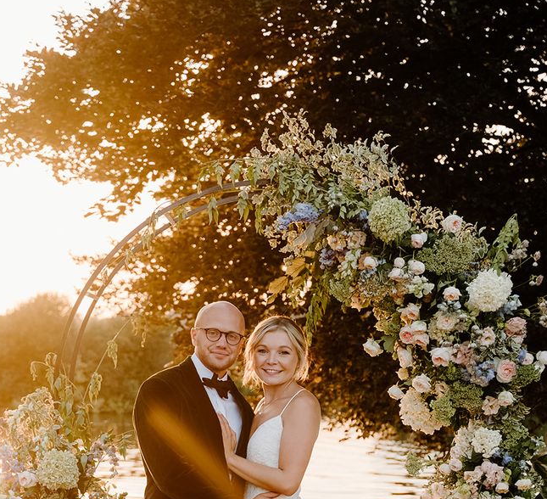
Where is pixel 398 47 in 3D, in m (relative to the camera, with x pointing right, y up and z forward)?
(1.43, 2.32, 11.01)

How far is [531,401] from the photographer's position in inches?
429

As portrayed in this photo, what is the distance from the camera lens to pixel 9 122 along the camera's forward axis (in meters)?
12.1

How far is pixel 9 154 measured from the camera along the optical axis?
40.9 feet

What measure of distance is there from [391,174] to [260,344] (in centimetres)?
135

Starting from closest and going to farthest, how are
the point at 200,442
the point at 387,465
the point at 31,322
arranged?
the point at 200,442 < the point at 387,465 < the point at 31,322

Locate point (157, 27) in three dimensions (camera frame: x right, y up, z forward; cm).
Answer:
(-132, 252, 1085)

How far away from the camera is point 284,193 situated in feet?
20.2

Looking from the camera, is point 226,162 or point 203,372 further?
point 226,162

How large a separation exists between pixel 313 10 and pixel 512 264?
218 inches

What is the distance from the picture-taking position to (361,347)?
10898 millimetres

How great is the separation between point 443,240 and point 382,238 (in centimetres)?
38

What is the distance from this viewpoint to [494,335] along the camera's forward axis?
5636 mm

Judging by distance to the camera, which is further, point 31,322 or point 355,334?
point 31,322

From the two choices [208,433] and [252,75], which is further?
[252,75]

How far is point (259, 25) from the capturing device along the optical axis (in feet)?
36.3

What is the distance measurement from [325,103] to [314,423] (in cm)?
588

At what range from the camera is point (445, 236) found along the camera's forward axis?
19.3 feet

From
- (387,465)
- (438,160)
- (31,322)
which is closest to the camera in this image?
(438,160)

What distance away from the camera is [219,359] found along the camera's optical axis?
5.60 m

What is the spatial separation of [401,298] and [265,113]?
214 inches

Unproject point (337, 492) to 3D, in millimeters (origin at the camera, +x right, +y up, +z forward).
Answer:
(1258, -4744, 18815)

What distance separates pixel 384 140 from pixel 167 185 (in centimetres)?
314
